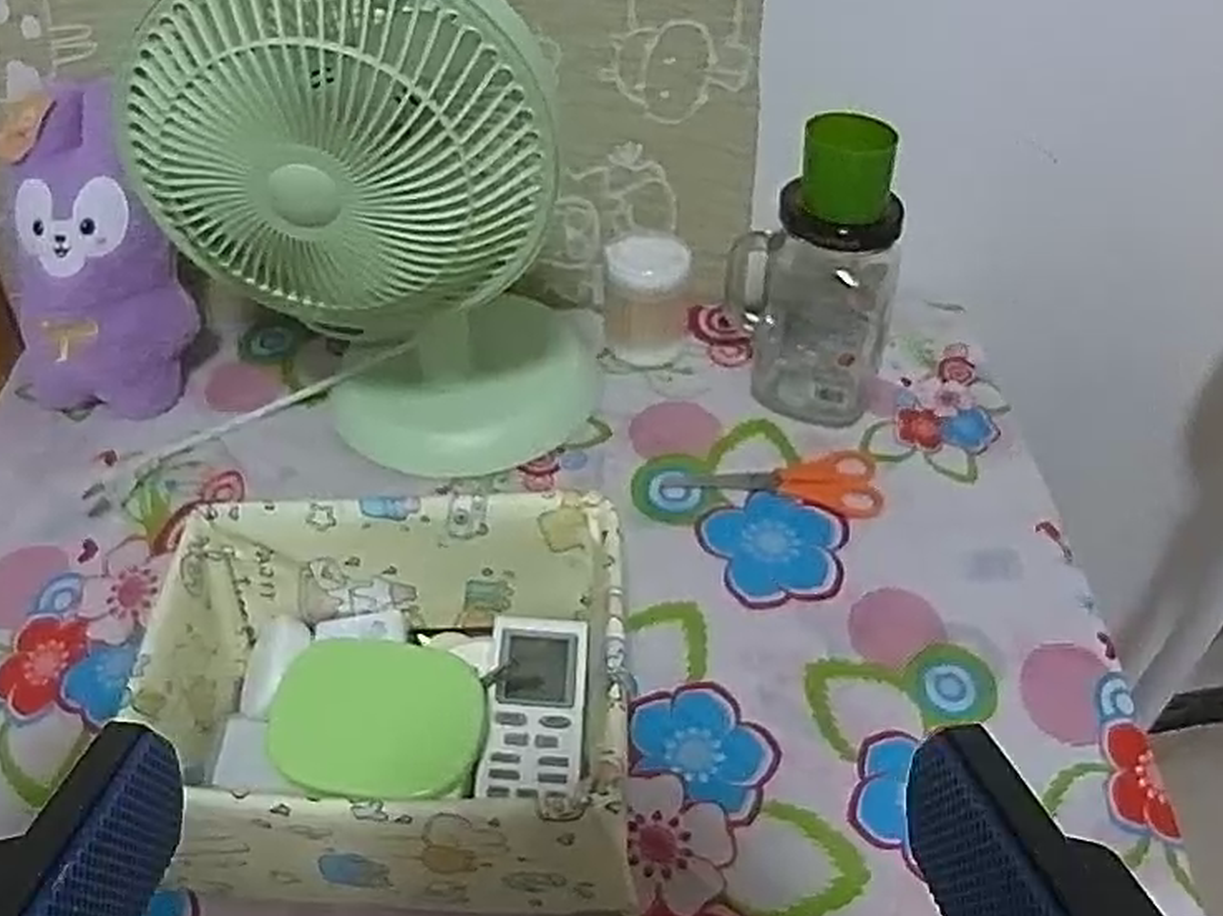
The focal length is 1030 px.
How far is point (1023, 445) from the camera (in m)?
0.597
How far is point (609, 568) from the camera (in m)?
0.417
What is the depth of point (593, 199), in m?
0.677
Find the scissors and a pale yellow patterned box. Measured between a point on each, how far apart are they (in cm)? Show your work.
Scissors: at (840, 482), depth ~ 58.1 cm
Pale yellow patterned box: at (443, 556), depth ~ 46.0 cm
Gap across the image ~ 22.1 cm
Depth gap = 58.1 - 46.0 = 12.1 cm
Total distance = sqrt(gap across the image**2 + depth gap**2) = sqrt(22.1**2 + 12.1**2) = 25.2 cm
